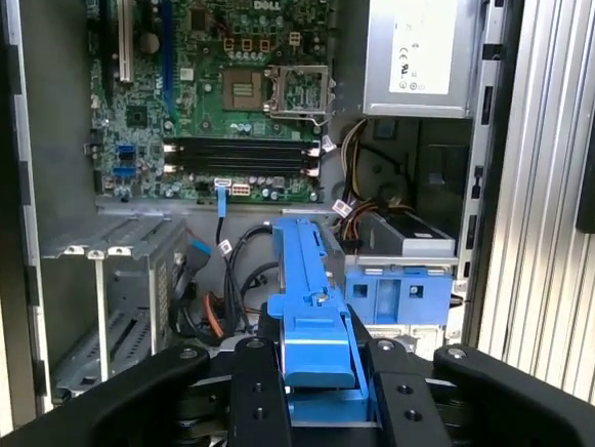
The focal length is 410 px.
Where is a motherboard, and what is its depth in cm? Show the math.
Location: (213, 83)
Edges: (91, 78), (331, 78)
Size in pixels = 331 − 91 = 240 px
True size ≈ 24.5 cm
Depth = focal length × true size ÷ size in pixels = 410 × 24.5 ÷ 240 = 41.9 cm
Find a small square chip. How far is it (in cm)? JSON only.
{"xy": [136, 113], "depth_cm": 42.2}
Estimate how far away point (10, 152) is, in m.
0.274
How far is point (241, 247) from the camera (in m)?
0.465
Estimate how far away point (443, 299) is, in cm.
30.7
